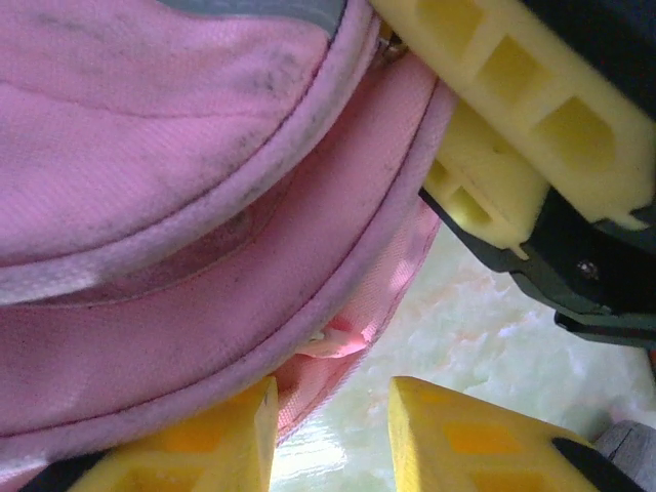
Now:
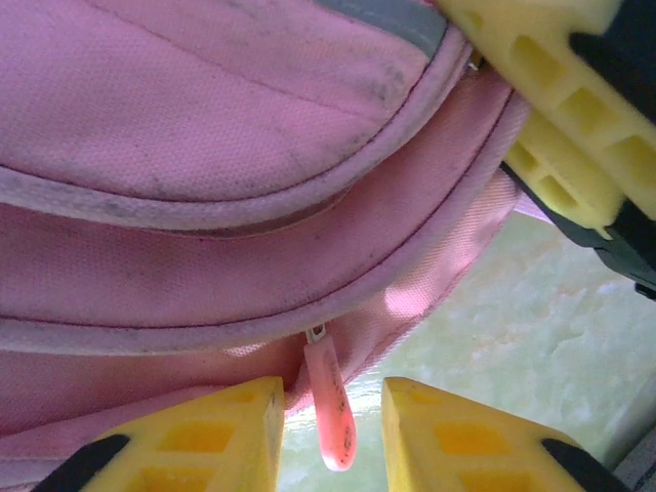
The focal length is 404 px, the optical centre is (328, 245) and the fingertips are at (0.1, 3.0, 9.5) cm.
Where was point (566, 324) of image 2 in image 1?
[469, 371]
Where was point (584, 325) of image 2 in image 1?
[488, 370]
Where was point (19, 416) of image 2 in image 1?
out of view
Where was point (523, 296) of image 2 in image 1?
[420, 345]
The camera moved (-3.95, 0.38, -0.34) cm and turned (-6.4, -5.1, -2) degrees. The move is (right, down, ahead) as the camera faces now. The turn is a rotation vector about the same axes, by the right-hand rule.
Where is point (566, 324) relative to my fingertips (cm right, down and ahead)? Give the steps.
Same point in image 1: (469, 371)
Lens distortion: small
Corrected for the turn = (469, 371) rotated by (6.4, 5.1, 2) degrees = (502, 332)
Shift in x = 502 - 566 = -64 px
Pixels from centre = 502 - 328 = 174 px
Depth = (focal length * move right - pixels from centre * move ahead) / shift = (404 * (-3.95) - 174 * (-0.34)) / (-64) = (-1595.8 - (-59.16)) / (-64) = -1536.64 / (-64) = 24.0 cm
Right of the camera ~ 14.3 cm
Down from the camera ~ 4.7 cm
From the fingertips = (right, down, depth) - fingertips = (14.3, 4.7, 24.0) - (0.1, 3.0, 9.5) = (14.2, 1.7, 14.5) cm
If I closed now, would that point be between the fingertips? no
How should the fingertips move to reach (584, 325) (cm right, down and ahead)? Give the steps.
Same point in image 1: (488, 370)
Lens distortion: small
Corrected for the turn = (488, 370) rotated by (6.4, 5.1, 2) degrees = (522, 332)
Shift in x = 522 - 584 = -62 px
Pixels from centre = 522 - 328 = 194 px
Depth = (focal length * move right - pixels from centre * move ahead) / shift = (404 * (-3.95) - 194 * (-0.34)) / (-62) = (-1595.8 - (-65.96)) / (-62) = -1529.84 / (-62) = 24.7 cm
Right of the camera ~ 15.9 cm
Down from the camera ~ 4.9 cm
From the fingertips = (right, down, depth) - fingertips = (15.9, 4.9, 24.7) - (0.1, 3.0, 9.5) = (15.8, 1.9, 15.2) cm
If I closed now, would that point be between the fingertips? no
